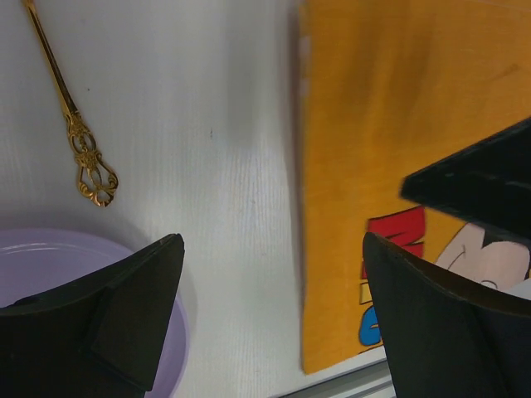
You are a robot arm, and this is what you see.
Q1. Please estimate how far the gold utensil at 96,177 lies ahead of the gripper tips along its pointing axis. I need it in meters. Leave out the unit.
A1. 0.071

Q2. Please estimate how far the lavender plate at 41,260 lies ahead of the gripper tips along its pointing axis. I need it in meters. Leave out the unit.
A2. 0.026

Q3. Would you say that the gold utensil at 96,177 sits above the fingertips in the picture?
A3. yes

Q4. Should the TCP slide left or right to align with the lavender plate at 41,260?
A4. left

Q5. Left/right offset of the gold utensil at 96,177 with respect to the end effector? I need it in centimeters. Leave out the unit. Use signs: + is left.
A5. 12.1

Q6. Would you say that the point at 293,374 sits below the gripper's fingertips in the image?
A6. yes

